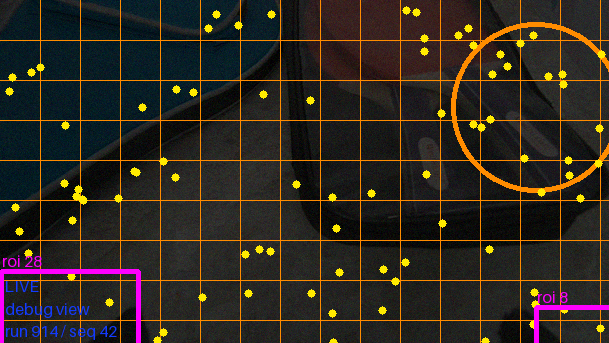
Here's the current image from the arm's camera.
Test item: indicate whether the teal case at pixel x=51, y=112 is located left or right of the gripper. left
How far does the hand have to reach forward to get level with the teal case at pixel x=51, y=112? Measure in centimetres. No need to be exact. 13
